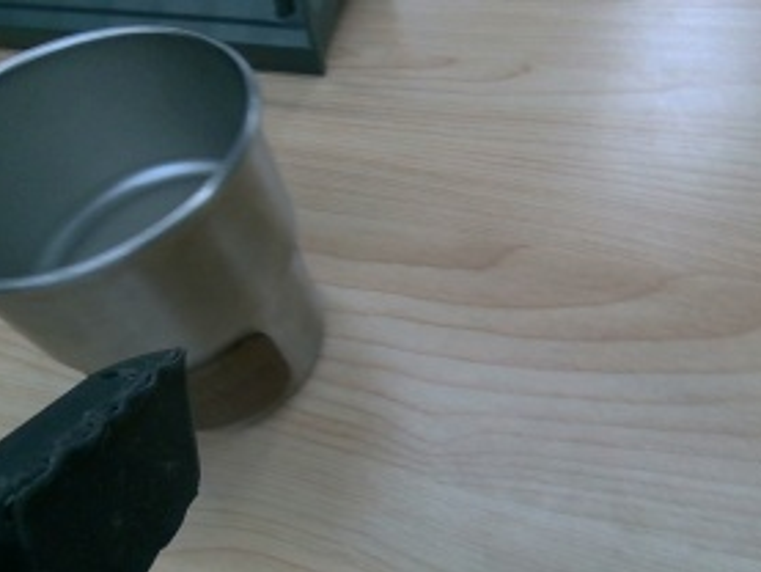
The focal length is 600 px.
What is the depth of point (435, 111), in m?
0.244
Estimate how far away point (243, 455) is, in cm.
17.3
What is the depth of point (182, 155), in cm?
16.8
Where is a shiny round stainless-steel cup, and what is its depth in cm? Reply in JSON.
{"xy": [86, 204], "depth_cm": 16.7}
